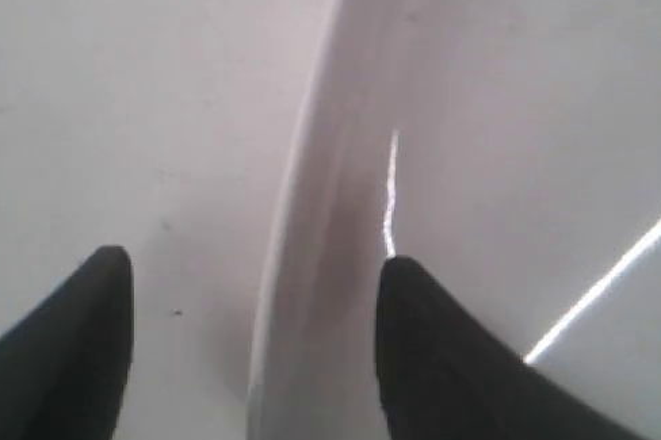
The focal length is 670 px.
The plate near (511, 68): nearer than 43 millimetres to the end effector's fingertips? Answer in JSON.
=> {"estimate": false}
